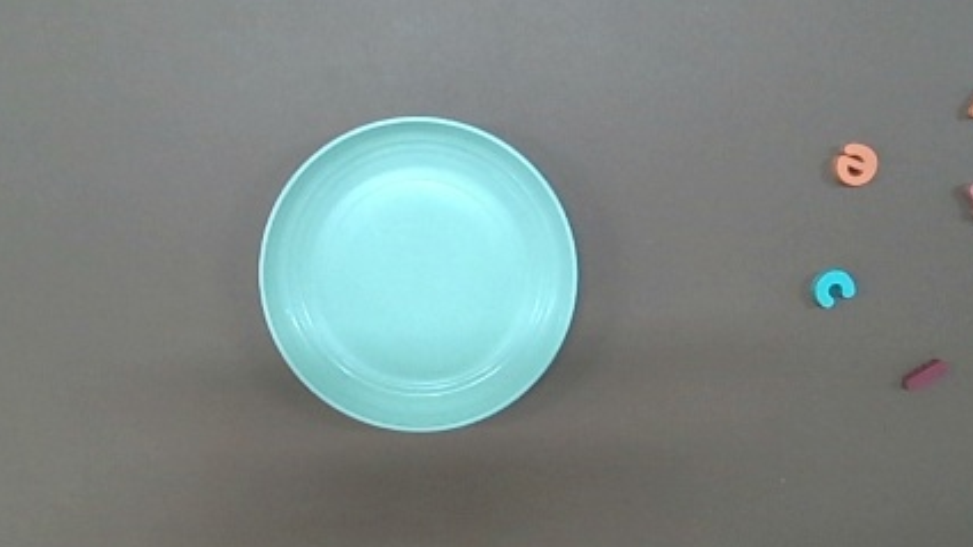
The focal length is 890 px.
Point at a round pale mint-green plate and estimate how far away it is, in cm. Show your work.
Location: (415, 246)
Edge pixels: (259, 274), (575, 274)
Size in pixels = 575 − 259 = 316 px
Real size ≈ 19.7 cm
Depth = focal length × real size ÷ size in pixels = 890 × 19.7 ÷ 316 = 55.5 cm
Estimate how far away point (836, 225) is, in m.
0.564
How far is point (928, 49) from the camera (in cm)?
54.5
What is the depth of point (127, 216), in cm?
57.6
